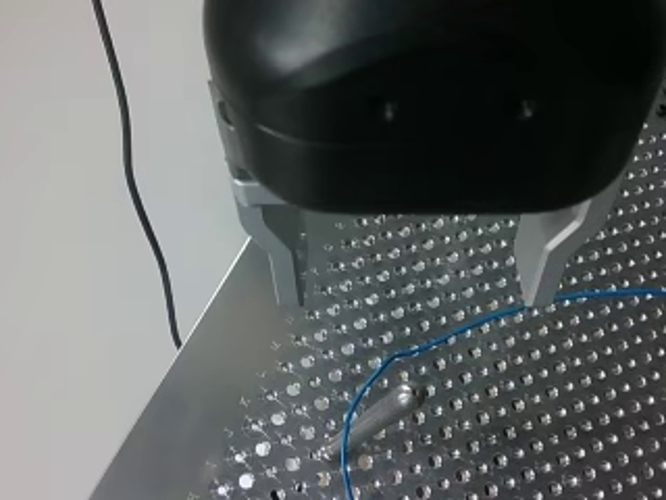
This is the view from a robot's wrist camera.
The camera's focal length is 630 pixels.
the surface at x=344, y=278 depth value = 43.4 centimeters
straight-line distance the surface at x=242, y=440 to the surface at x=398, y=290 = 14.4 centimeters
the post at x=375, y=411 ↔ the surface at x=481, y=267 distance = 20.7 centimeters
the post at x=375, y=411 compared to the surface at x=448, y=257, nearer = the post at x=375, y=411
depth to the surface at x=481, y=267 = 45.9 centimeters
camera range to the surface at x=261, y=371 = 39.8 centimeters
depth reading for the surface at x=242, y=440 = 37.9 centimeters
distance from camera to the surface at x=398, y=290 = 43.8 centimeters
